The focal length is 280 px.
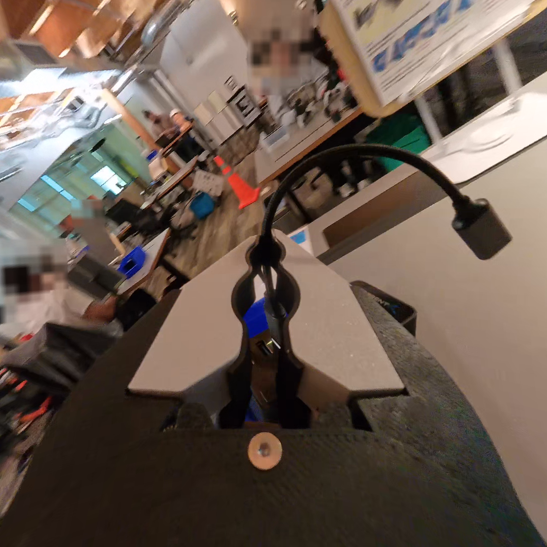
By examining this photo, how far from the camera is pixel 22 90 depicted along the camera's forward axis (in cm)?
315.7

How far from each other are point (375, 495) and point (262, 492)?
0.060 ft

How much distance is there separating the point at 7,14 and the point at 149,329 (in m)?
5.338

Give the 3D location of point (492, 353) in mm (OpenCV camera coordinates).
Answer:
(256, 92, 340)

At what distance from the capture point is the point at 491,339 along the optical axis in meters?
0.350

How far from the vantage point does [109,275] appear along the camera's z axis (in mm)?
1794

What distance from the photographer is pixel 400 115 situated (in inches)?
81.45

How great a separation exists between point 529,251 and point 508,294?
0.073 m

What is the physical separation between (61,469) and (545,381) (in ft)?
1.341

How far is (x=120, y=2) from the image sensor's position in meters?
4.553

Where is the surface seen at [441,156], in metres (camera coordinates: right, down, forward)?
(0.361, -0.256, 0.604)

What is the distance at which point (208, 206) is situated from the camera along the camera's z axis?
4.409m

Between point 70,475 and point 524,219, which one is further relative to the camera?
point 524,219

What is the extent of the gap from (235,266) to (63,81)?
5.481 meters

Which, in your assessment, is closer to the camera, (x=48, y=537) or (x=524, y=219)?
(x=48, y=537)

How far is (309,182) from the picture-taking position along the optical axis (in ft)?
9.830

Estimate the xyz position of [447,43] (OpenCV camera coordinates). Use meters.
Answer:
(0.311, -0.414, 0.493)

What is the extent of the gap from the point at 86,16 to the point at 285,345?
619.2cm

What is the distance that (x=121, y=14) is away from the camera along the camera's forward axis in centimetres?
466.5

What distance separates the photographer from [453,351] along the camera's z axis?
366mm
